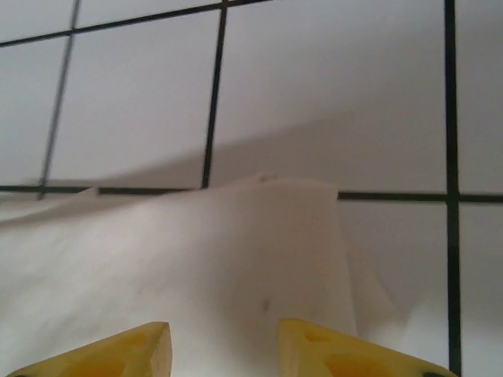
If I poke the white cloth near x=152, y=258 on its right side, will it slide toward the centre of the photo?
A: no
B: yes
A
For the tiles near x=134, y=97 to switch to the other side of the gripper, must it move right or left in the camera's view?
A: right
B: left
A
